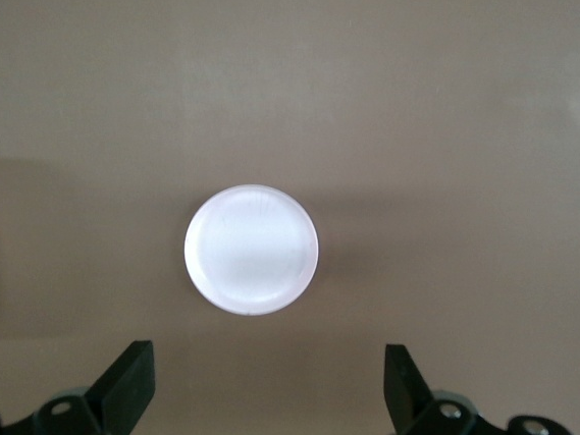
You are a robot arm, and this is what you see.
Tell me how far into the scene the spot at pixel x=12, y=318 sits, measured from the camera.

About 22.5 inches

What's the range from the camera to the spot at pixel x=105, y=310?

About 22.7 inches

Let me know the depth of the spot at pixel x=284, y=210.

About 21.8 inches

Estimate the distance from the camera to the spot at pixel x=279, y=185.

About 21.7 inches

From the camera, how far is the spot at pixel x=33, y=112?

About 20.4 inches

